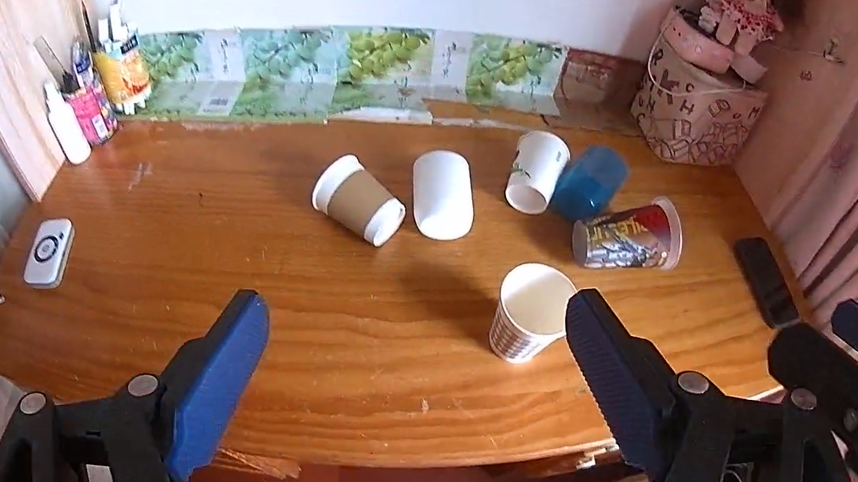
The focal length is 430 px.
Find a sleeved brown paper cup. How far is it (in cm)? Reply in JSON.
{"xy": [358, 200], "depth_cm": 44.3}
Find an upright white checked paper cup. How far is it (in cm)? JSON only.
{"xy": [528, 312], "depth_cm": 36.5}
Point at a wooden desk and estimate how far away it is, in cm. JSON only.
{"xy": [342, 342], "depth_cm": 38.7}
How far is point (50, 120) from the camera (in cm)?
45.8
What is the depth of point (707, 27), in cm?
52.8
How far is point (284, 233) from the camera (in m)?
0.471
